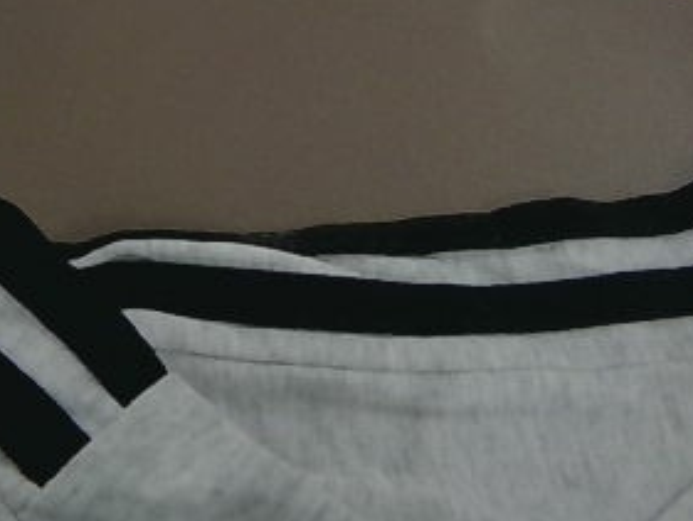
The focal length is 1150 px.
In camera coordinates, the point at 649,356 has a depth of 0.26 meters.
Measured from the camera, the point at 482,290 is 0.26 meters away.
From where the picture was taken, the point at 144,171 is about 0.26 meters away.
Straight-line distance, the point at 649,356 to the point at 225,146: 0.10 meters.
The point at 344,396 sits 0.24 meters from the camera.
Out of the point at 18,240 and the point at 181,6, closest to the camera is the point at 18,240.
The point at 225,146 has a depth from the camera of 0.26 meters.
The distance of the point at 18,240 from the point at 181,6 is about 0.08 meters.
